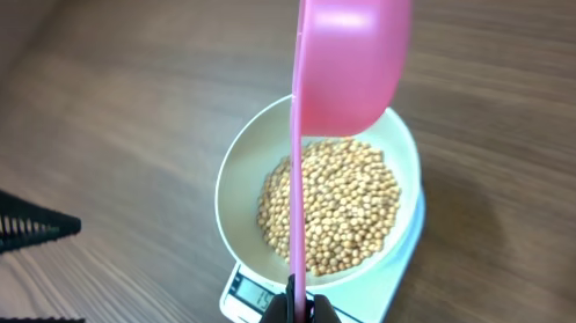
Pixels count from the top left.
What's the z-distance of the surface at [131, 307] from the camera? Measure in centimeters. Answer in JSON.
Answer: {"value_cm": 43.5}
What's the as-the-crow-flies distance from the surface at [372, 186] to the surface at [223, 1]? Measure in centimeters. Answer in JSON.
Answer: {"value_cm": 42.4}
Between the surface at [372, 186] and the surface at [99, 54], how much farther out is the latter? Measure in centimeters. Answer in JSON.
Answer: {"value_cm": 35.7}
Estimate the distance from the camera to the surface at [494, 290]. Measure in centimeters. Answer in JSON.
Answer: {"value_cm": 29.9}
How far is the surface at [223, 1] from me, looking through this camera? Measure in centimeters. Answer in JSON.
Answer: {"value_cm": 59.8}
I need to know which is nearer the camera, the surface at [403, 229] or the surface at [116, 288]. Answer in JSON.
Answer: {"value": "surface at [403, 229]"}
